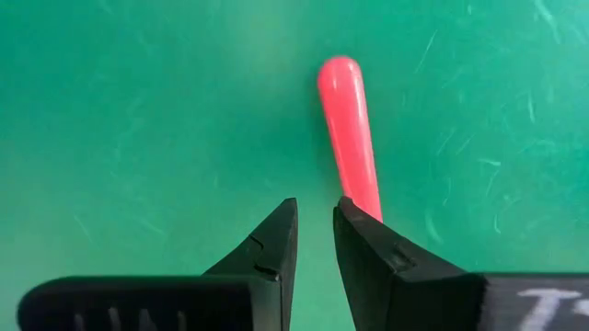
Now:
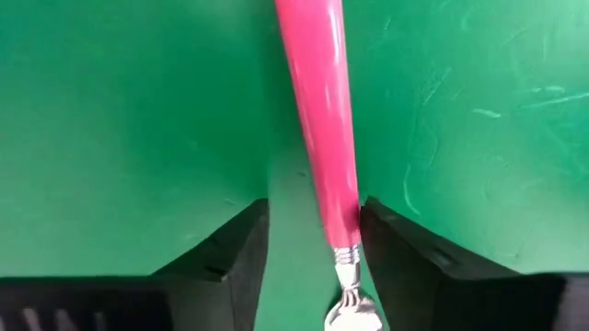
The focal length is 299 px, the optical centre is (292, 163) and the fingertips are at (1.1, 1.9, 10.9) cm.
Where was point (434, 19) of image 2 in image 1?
[437, 96]
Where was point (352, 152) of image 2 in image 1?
[373, 181]
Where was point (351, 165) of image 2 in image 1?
[372, 191]
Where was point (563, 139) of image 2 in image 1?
[559, 182]
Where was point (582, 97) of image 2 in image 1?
[568, 149]
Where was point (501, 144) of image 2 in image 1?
[504, 186]
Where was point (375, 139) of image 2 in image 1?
[401, 180]
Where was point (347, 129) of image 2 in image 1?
[369, 163]
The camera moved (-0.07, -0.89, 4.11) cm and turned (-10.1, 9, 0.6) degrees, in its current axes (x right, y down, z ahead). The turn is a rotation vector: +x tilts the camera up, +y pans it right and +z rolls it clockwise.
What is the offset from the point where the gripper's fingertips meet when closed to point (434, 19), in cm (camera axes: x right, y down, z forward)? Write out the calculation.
Same point in image 1: (437, 96)
Lens distortion: small
Corrected for the turn = (437, 96) rotated by (10.1, -9, -0.6) degrees = (388, 43)
Shift in x = 388 - 434 = -46 px
Pixels from centre = 388 - 292 = 96 px
Depth = (focal length * move right - pixels from centre * move ahead) / shift = (299 * (-0.07) - 96 * 4.11) / (-46) = (-20.93 - 394.56) / (-46) = -415.49 / (-46) = 9.0 cm
Right of the camera = (x - centre x) * depth / focal length = (434 - 292) * 9.0 / 299 = 4.3 cm
Down from the camera = (y - centre y) * depth / focal length = (19 - 163) * 9.0 / 299 = -4.3 cm
Offset = (right, down, depth) - fingertips = (4.3, -4.3, 9.0) - (1.1, 1.9, 10.9) = (3.2, -6.2, -1.9) cm
Between the fingers? no
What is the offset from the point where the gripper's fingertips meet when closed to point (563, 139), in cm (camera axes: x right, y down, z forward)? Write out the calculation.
Same point in image 1: (559, 182)
Lens distortion: small
Corrected for the turn = (559, 182) rotated by (10.1, -9, -0.6) degrees = (485, 128)
Shift in x = 485 - 563 = -78 px
Pixels from centre = 485 - 292 = 193 px
Depth = (focal length * move right - pixels from centre * move ahead) / shift = (299 * (-0.07) - 193 * 4.11) / (-78) = (-20.93 - 793.23) / (-78) = -814.16 / (-78) = 10.4 cm
Right of the camera: about 9.6 cm
Down from the camera: about -0.9 cm
Offset = (right, down, depth) - fingertips = (9.6, -0.9, 10.4) - (1.1, 1.9, 10.9) = (8.5, -2.8, -0.5) cm
Between the fingers? no
